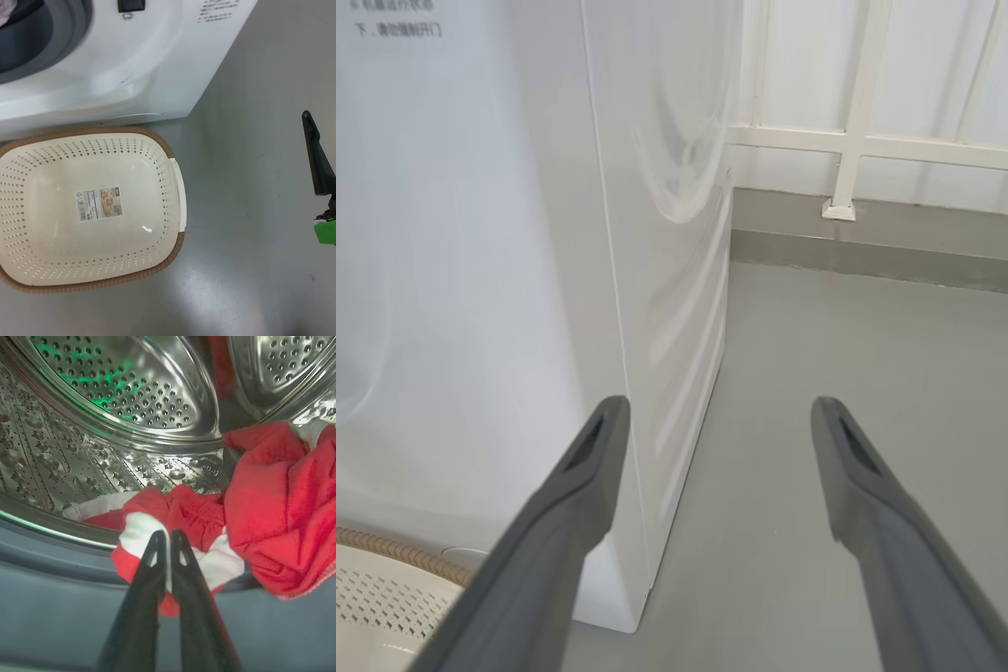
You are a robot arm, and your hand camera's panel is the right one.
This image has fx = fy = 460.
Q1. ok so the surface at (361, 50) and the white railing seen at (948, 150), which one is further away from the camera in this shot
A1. the white railing seen at (948, 150)

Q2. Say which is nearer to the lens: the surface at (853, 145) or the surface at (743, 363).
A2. the surface at (743, 363)

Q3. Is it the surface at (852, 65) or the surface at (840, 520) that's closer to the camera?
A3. the surface at (840, 520)

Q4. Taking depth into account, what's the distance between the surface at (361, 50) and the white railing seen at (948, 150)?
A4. 930 millimetres

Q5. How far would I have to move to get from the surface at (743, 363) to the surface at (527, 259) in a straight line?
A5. 544 millimetres

